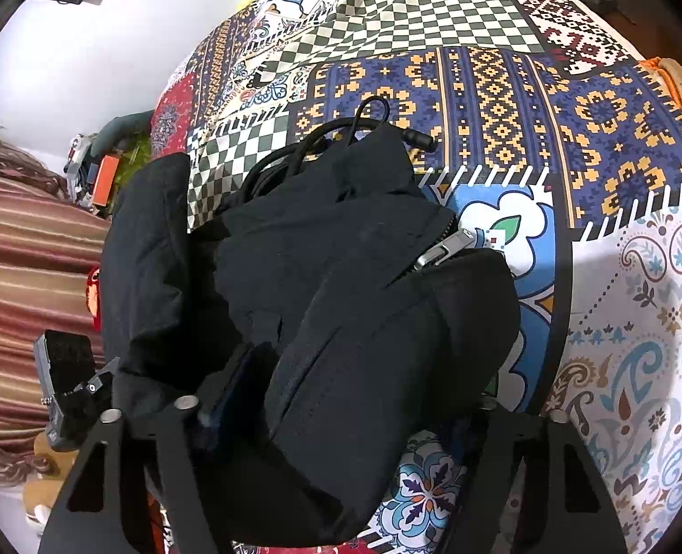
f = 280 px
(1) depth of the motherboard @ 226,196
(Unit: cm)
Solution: can't see any motherboard
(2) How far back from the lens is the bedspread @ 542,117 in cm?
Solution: 11 cm
